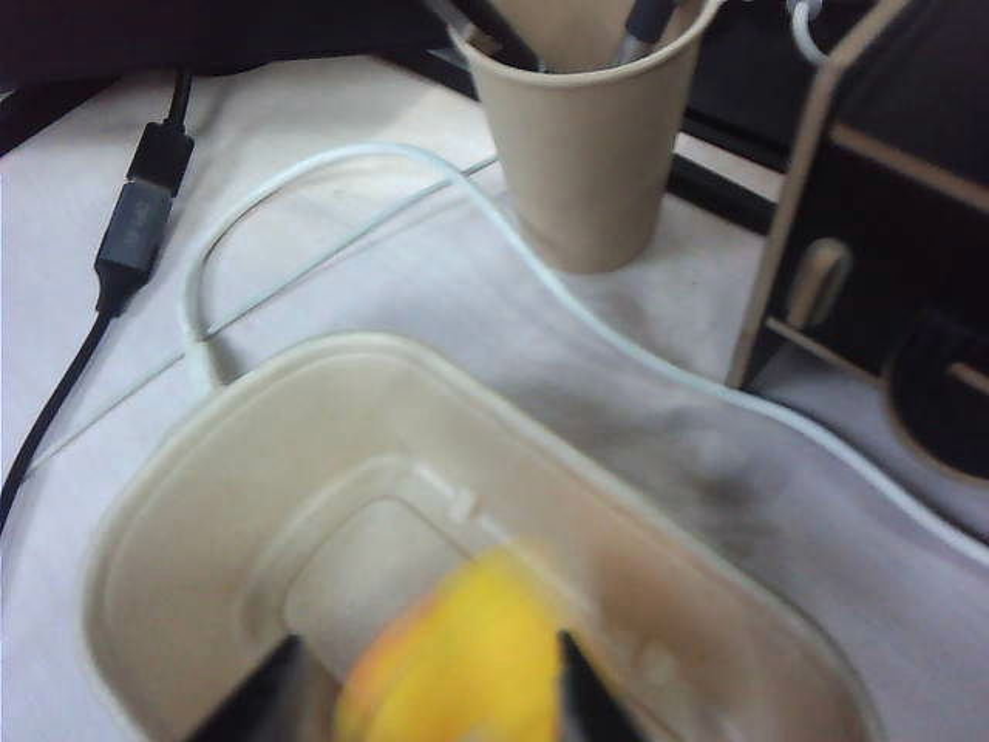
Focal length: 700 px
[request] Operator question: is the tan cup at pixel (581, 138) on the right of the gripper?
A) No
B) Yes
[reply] B) Yes
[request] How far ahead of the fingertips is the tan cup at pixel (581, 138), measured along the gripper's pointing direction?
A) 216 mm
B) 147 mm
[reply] B) 147 mm
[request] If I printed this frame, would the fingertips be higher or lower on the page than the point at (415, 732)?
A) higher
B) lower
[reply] A) higher
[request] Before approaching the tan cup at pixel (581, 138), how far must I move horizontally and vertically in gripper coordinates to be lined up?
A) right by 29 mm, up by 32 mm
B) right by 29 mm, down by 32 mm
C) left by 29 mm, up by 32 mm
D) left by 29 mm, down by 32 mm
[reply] A) right by 29 mm, up by 32 mm
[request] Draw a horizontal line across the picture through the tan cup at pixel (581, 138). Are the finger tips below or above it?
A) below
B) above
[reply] A) below
